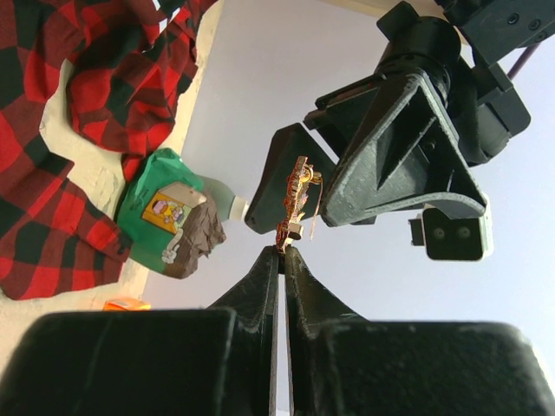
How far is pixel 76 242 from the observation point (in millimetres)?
399

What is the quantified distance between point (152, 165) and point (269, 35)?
0.401 m

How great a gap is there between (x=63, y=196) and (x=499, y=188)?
76.2 cm

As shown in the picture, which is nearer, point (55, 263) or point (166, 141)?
point (55, 263)

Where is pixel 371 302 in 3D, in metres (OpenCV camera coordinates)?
(0.185, 0.189, 0.724)

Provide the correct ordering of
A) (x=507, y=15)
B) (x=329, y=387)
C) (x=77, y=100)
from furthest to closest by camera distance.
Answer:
1. (x=77, y=100)
2. (x=507, y=15)
3. (x=329, y=387)

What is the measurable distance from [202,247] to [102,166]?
17.7 cm

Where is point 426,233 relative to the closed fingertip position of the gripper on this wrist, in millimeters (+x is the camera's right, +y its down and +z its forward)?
(111, -2, 113)

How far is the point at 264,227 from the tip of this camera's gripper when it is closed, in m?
0.041

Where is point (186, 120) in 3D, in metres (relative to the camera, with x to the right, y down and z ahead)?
(-0.197, -0.186, 0.686)

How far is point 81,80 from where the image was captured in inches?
12.14

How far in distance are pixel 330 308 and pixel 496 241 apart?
0.764 m

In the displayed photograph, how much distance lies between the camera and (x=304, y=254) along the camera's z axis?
72.2 cm

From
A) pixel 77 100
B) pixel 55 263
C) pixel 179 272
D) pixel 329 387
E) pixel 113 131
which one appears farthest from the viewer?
pixel 179 272

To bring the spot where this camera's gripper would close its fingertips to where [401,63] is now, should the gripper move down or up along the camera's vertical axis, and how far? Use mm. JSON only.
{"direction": "up", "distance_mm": 115}

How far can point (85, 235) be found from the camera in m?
0.403

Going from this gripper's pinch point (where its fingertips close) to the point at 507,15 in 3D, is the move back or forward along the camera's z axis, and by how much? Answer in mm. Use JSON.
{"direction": "forward", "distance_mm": 48}

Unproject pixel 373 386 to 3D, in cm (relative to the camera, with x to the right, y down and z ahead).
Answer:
(0.8, 1.5, 3.0)

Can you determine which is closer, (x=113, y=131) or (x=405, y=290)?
(x=113, y=131)

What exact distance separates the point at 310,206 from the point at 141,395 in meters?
0.181

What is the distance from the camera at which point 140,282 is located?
68.6 cm

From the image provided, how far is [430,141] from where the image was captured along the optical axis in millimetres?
180

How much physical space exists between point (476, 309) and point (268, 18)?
0.757 meters

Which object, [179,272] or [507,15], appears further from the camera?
[179,272]

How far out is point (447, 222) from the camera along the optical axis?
0.252m

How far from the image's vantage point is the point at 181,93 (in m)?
0.577

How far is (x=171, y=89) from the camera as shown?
49.3cm
